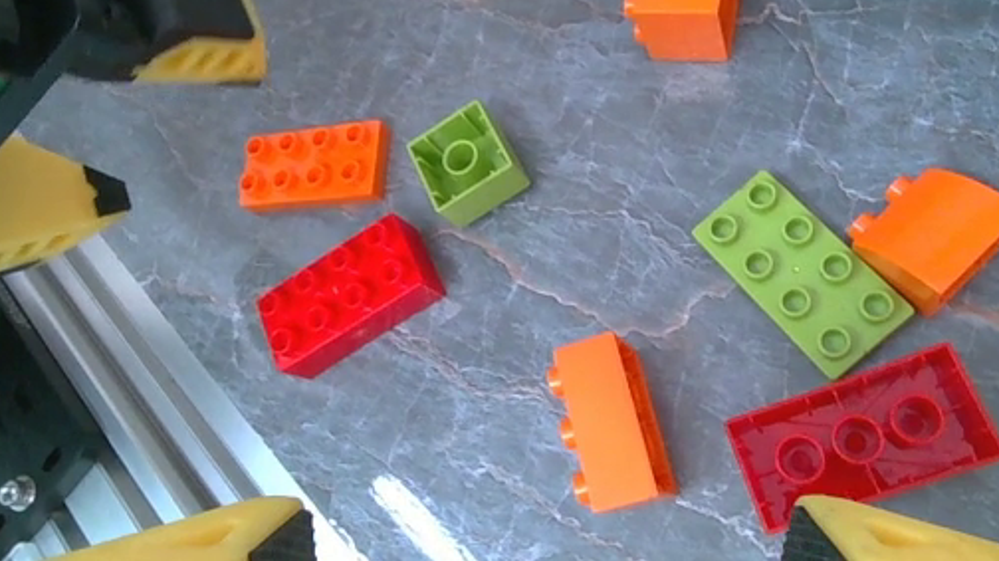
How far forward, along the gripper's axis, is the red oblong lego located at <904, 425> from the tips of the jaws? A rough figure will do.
9 centimetres.
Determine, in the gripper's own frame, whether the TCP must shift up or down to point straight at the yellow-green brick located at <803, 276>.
Down.
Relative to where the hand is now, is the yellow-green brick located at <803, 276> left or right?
Right.
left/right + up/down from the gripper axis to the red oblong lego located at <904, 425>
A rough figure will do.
10 centimetres right and 6 centimetres down.
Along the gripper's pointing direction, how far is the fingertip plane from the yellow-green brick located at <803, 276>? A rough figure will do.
14 centimetres.
